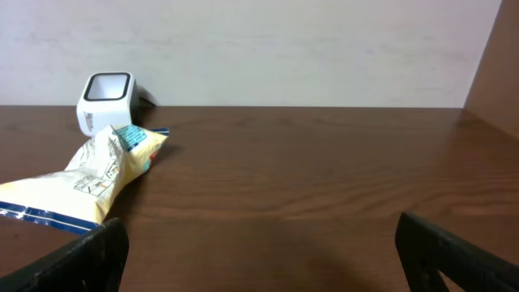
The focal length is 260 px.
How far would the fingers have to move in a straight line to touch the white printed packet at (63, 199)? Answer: My estimate: 259 millimeters.
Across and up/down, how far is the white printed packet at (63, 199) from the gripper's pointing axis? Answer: Shift 197 millimeters left and 88 millimeters down.
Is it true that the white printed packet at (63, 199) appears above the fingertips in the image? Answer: Yes.
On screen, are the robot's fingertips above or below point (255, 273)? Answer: In the picture, the robot's fingertips are above point (255, 273).
